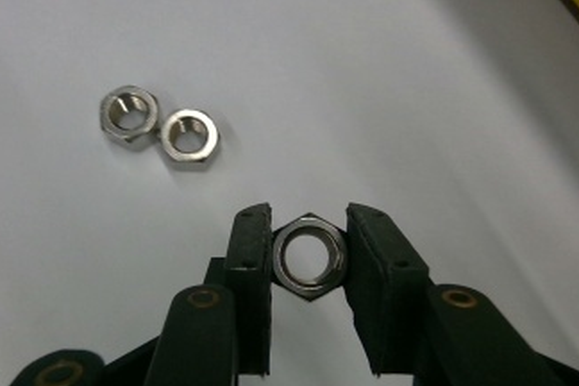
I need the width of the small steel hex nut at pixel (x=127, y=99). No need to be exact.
2 cm.
